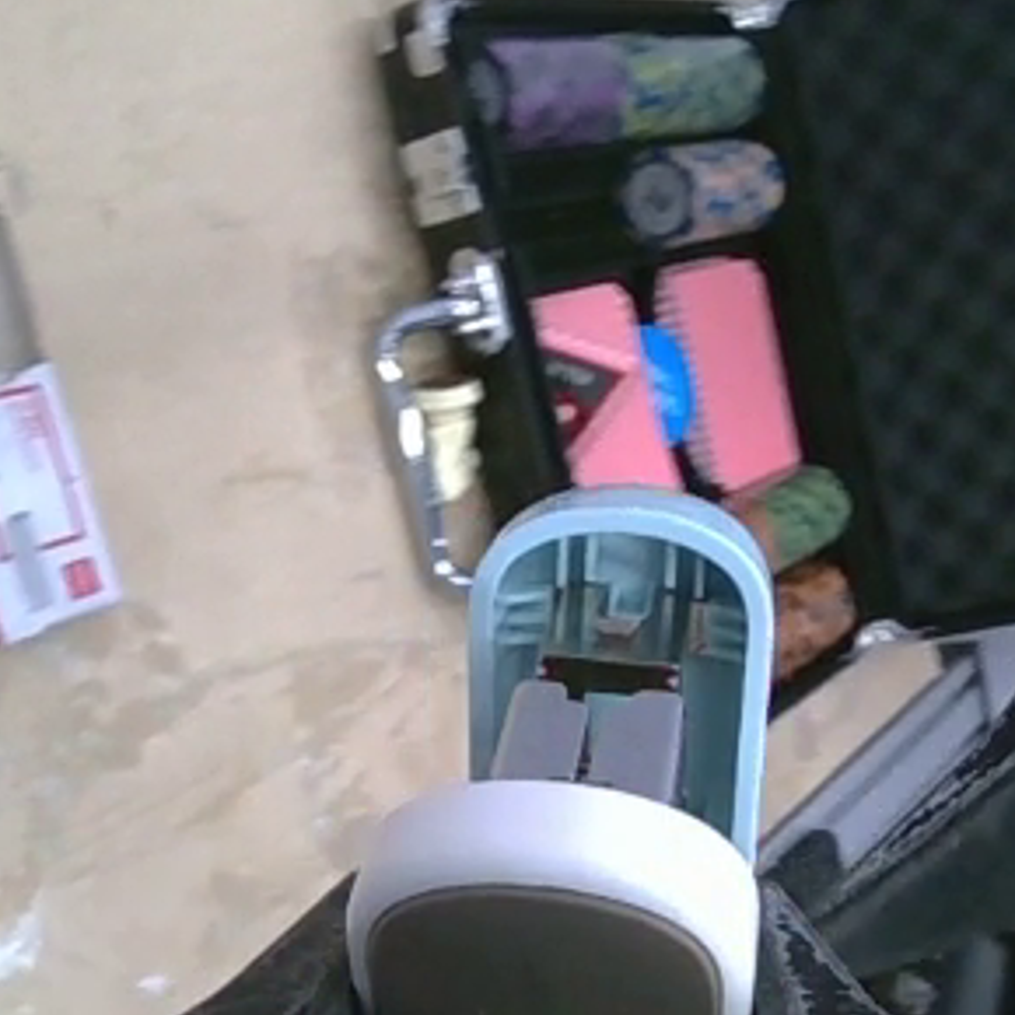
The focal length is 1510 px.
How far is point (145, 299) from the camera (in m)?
0.443
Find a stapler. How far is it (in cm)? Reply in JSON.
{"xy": [558, 890], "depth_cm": 10.8}
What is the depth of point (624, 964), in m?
0.110
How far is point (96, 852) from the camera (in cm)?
42.2
